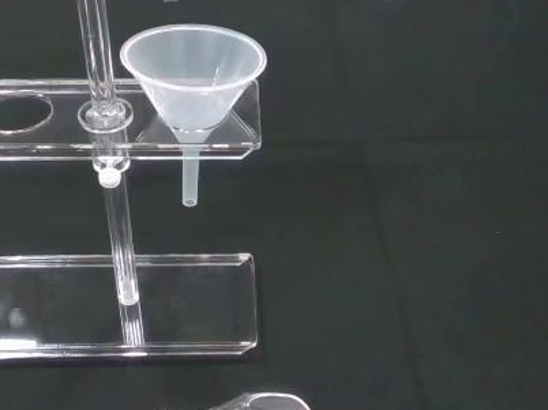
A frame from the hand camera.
Less than 0.37 metres between the lens and the stand at (232, 130)?
Answer:
no
depth of the spot at (151, 397)
I need it in meters.
Answer:
0.584 metres
How far away from the viewer does the spot at (236, 155) sit (meters)?
Answer:
0.503 metres
Compute the depth of the spot at (325, 288) in camera coordinates. I need it in meters.
Answer:
0.667 metres
Give me the range from the camera to the spot at (89, 312). I need it in meters.
Answer:
0.636 metres
Give me the depth of the spot at (154, 387). I need it in meters.
Answer:
0.590 metres
Which one is more distant from the lens: the spot at (225, 142) or the spot at (301, 346)?
Answer:
the spot at (301, 346)
